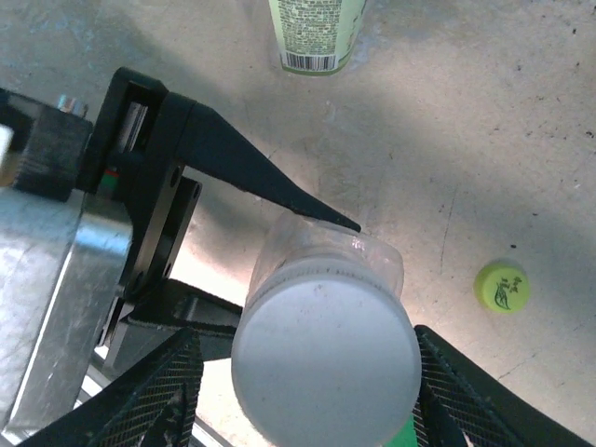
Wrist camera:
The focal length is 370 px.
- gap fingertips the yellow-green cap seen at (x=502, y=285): 179 mm
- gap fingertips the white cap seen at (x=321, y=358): 22 mm
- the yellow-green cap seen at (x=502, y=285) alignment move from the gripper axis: right by 123 mm and down by 65 mm
